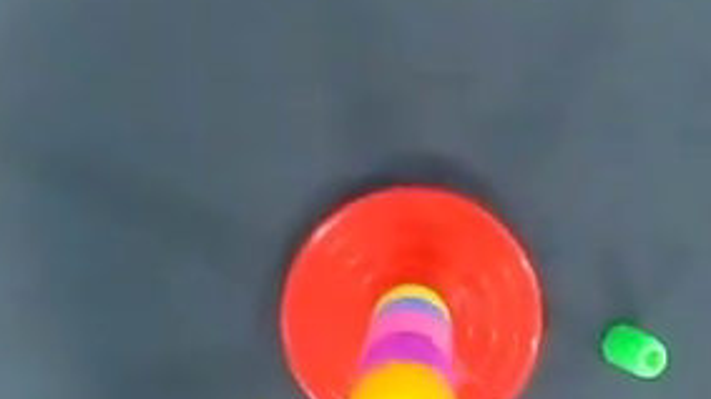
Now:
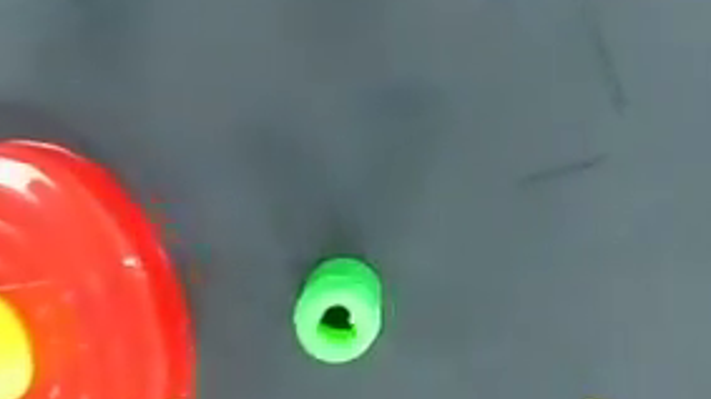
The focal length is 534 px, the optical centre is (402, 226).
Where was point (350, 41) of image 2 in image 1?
[671, 214]
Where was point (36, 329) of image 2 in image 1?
[462, 321]
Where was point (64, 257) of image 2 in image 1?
[500, 284]
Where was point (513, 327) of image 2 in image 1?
[695, 384]
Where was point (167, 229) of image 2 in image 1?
[551, 284]
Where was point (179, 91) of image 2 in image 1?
[580, 208]
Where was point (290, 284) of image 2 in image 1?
[606, 333]
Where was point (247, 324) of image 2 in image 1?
[577, 348]
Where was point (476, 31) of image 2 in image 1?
out of view
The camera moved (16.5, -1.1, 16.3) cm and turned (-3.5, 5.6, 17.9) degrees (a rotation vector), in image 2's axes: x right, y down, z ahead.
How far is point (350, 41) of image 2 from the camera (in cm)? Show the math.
Same point in image 1: (671, 214)
Lens distortion: too large to triangulate
Depth by eye: about 20.1 cm
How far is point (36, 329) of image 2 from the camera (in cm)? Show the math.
Same point in image 1: (462, 321)
Lens distortion: too large to triangulate
Depth by eye: about 17.3 cm
